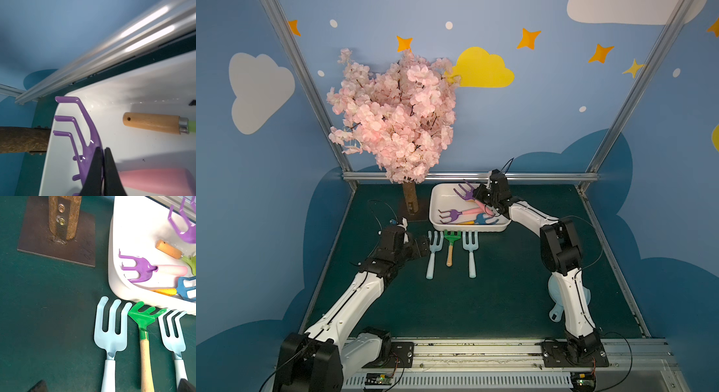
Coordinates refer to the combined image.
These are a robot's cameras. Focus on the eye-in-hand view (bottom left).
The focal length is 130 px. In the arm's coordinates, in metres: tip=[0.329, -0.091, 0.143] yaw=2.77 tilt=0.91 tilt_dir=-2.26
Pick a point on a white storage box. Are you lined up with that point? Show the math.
White storage box: at (130, 220)
Going straight down, the gripper lands at: (81, 367)
Offset right in the picture ≈ 0.094 m
Offset up in the picture ≈ 0.326 m
Picture right, in the arm's axes = (cos(yaw), sin(yaw)) = (cos(2.77), sin(2.77)) = (-0.932, 0.363)
Picture up, in the arm's axes = (-sin(yaw), cos(yaw)) = (-0.363, -0.932)
Move = offset right · picture right + offset up · picture up = 0.094 · (-0.932, 0.363) + 0.326 · (-0.363, -0.932) = (-0.206, -0.270) m
New position = tip + move = (0.329, -0.091) + (-0.206, -0.270) = (0.123, -0.361) m
Length of the move = √((-0.206)² + (-0.270)²) = 0.340 m
Lined up (within 0.02 m)? 0.340 ≥ 0.02, so no
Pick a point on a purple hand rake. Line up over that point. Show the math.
Purple hand rake: at (189, 230)
Going straight down, the gripper lands at: (81, 367)
Offset right in the picture ≈ 0.189 m
Offset up in the picture ≈ 0.248 m
Picture right, in the arm's axes = (cos(yaw), sin(yaw)) = (cos(2.77), sin(2.77)) = (-0.932, 0.363)
Picture up, in the arm's axes = (-sin(yaw), cos(yaw)) = (-0.363, -0.932)
Move = offset right · picture right + offset up · picture up = 0.189 · (-0.932, 0.363) + 0.248 · (-0.363, -0.932) = (-0.266, -0.163) m
New position = tip + move = (0.329, -0.091) + (-0.266, -0.163) = (0.063, -0.254) m
Length of the move = √((-0.266)² + (-0.163)²) = 0.312 m
Lined up before moving (within 0.02 m)? 0.312 ≥ 0.02, so no
